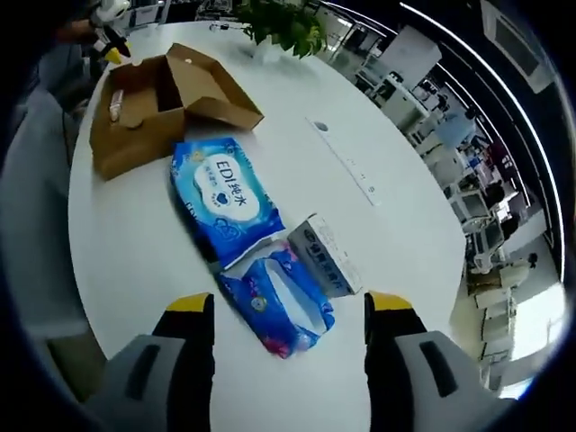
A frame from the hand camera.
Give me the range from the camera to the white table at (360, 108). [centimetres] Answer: 66.6 cm.
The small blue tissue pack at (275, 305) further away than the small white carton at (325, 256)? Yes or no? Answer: No.
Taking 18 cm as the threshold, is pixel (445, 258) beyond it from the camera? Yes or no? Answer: Yes.
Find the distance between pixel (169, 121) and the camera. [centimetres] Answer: 20.8 cm.
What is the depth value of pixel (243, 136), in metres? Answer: 0.343 m.
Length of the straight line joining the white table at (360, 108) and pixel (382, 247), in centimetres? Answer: 60.5 cm.
